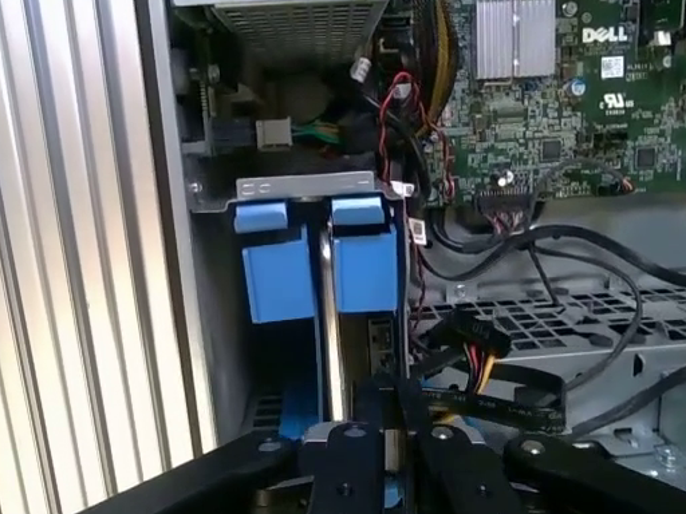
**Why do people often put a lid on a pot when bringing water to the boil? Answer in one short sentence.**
The lid traps heat, so the water boils faster.

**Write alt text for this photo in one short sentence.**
A black gripper reaches into an open computer case with blue plastic parts, cables and a green circuit board.

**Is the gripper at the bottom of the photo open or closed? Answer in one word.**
Closed

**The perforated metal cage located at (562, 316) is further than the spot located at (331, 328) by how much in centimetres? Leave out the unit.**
10.8

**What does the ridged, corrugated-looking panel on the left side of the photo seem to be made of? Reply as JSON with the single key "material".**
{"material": "metal"}

